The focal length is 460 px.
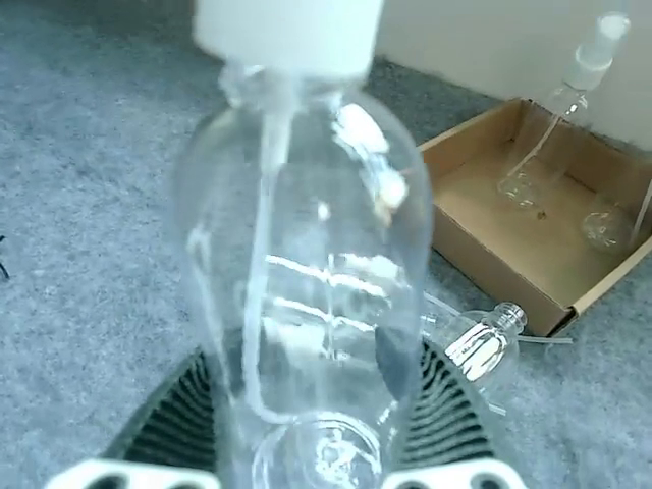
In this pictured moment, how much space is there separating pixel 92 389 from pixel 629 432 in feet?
0.968

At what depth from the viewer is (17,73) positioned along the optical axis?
0.457 meters

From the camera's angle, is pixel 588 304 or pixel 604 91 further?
pixel 604 91

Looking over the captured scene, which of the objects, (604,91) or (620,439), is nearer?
(620,439)

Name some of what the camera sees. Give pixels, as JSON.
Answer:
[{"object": "clear bottle", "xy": [307, 233]}]

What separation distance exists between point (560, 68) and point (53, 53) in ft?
1.662

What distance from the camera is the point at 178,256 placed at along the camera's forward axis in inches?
12.49

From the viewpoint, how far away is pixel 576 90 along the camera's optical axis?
0.940 ft

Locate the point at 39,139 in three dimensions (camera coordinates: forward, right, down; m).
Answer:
(0.392, -0.254, -0.090)

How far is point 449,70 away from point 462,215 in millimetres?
195

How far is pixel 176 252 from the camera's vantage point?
0.319 m

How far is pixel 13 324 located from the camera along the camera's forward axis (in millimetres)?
278

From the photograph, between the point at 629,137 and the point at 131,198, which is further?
the point at 629,137

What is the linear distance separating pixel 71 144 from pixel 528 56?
0.408m

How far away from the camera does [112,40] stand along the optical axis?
19.95 inches

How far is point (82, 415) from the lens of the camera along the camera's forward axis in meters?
0.245

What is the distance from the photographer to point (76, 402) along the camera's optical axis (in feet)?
0.818

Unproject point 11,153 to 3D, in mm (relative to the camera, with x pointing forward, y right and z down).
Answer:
(380, -270, -76)
